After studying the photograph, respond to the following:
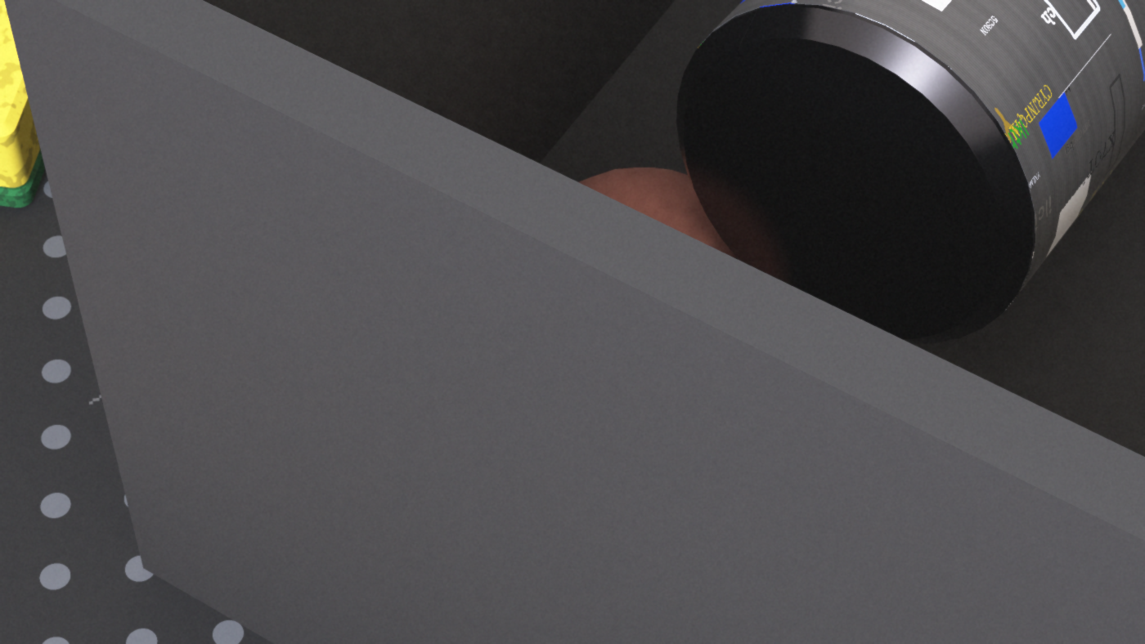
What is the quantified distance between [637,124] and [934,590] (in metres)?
0.244

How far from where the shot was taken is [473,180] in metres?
0.349

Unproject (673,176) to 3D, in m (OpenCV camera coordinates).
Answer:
(0.020, -0.029, 0.501)

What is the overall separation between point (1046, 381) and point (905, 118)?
4.55 inches

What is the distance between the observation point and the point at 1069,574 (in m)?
0.330

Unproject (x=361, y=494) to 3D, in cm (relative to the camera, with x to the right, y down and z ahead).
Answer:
(-3.6, 2.9, 42.9)

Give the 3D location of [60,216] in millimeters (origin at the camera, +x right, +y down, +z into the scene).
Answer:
(-85, -17, 418)

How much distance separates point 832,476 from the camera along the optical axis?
0.344 m

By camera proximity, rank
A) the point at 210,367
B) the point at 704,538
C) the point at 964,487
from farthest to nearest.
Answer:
the point at 210,367 → the point at 704,538 → the point at 964,487

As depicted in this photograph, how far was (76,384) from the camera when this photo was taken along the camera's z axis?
536mm

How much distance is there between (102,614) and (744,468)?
0.630 feet

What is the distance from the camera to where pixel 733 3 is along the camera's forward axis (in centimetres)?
60.0

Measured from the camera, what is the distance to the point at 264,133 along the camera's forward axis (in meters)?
0.363

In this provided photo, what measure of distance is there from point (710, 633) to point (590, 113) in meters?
0.208

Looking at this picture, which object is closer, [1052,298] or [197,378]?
[197,378]

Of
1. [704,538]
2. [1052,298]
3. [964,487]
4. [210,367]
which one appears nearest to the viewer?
[964,487]

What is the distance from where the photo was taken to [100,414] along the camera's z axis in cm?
53.1

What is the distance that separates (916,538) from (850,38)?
0.122 metres

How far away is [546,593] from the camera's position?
16.42 inches

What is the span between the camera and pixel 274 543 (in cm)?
46.4

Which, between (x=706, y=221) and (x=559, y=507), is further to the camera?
(x=706, y=221)

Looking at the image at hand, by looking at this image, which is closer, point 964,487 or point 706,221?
point 964,487

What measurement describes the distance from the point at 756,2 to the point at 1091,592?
15.9 cm
